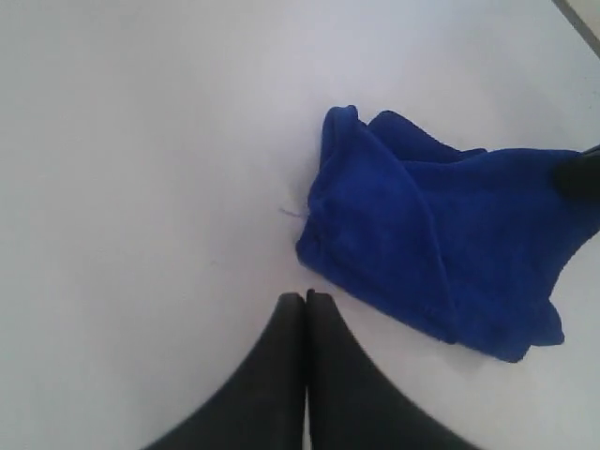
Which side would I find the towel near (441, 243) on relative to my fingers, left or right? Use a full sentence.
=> To center on the towel near (441, 243), the arm must translate right.
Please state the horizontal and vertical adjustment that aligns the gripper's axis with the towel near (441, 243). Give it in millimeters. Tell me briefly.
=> Go 100 millimeters right and 70 millimeters down.
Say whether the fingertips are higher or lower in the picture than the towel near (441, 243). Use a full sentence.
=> In the picture, the fingertips appear lower than the towel near (441, 243).
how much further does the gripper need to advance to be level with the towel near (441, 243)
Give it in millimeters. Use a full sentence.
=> The forward distance from the fingertips along the gripper's axis to the towel near (441, 243) is 199 millimeters.
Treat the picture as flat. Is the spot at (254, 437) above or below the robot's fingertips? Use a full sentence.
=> The spot at (254, 437) appears below the robot's fingertips in the picture.
